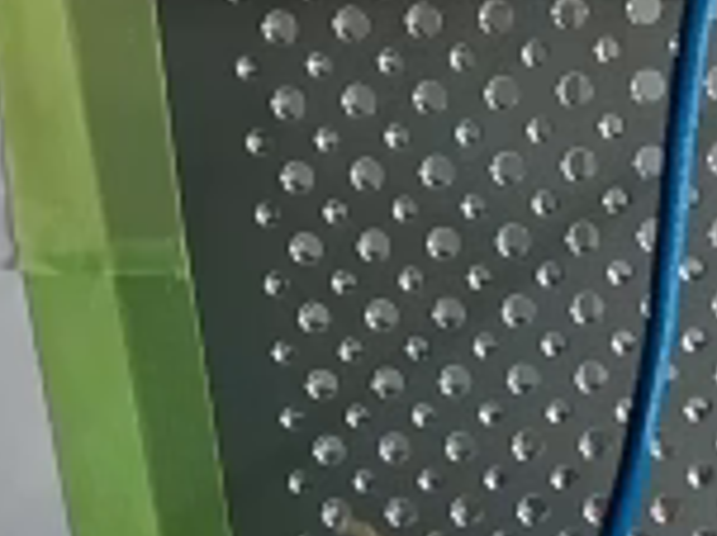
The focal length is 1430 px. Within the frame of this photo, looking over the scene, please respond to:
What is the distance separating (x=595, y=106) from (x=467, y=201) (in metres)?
0.045

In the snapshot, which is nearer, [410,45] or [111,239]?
[410,45]

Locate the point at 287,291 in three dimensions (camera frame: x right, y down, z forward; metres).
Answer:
(-0.020, 0.007, 0.423)

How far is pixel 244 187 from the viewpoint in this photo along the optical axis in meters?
0.421

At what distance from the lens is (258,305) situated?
42.6cm

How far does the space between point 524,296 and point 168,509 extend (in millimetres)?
130

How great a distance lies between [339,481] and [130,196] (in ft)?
0.331

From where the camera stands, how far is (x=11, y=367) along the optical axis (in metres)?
0.451

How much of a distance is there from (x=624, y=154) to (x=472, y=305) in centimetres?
6.1

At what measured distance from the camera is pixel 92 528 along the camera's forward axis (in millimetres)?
454

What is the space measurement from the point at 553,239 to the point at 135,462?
0.478 feet

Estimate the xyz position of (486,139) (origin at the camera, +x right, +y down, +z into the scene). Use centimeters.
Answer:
(3.5, -3.5, 39.9)

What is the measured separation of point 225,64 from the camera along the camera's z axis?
1.364 feet

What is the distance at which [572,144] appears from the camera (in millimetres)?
392

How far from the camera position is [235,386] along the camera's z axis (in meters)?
0.432

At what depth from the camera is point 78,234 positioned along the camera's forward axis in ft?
1.435

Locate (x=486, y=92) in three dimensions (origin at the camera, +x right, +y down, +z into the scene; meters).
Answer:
(0.035, -0.048, 0.396)

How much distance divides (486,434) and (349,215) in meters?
0.073

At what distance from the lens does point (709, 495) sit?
397mm
